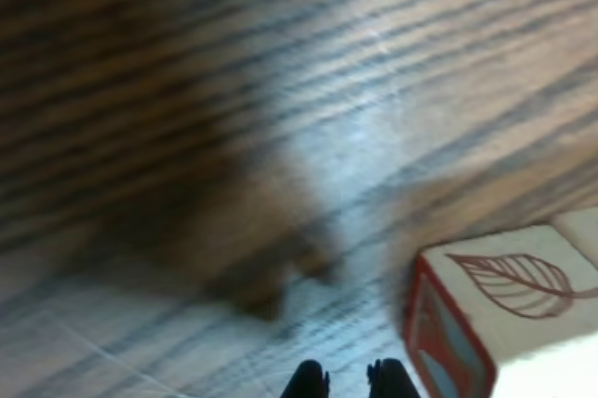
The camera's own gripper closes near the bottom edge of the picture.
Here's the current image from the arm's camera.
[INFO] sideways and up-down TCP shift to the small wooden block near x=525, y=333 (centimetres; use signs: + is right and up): +3.1, +1.7
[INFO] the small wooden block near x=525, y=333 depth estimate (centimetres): 8.3
